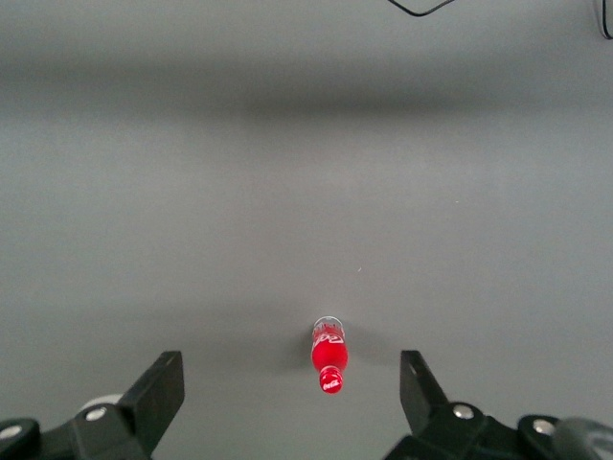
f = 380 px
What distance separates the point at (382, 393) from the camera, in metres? Around 0.653 metres
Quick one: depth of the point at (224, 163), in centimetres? Around 62.2 centimetres
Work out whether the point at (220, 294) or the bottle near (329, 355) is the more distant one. The point at (220, 294)
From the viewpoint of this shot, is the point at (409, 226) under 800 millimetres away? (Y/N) Y
